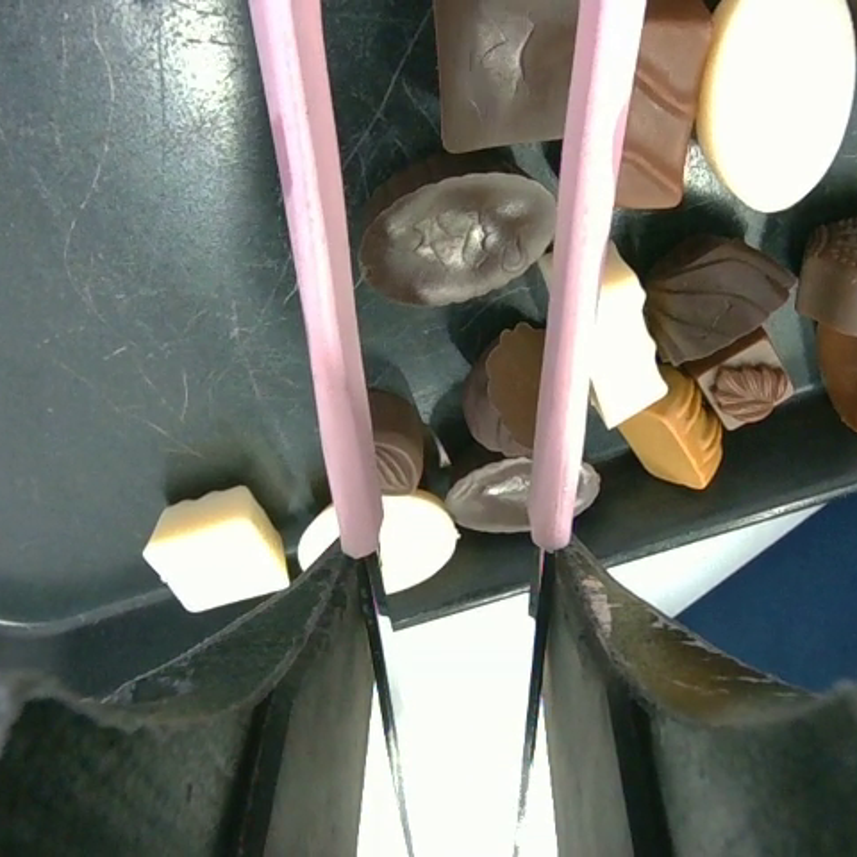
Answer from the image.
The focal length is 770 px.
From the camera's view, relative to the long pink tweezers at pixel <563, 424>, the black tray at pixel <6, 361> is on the left.
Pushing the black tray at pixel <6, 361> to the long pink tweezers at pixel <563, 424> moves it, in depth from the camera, closer
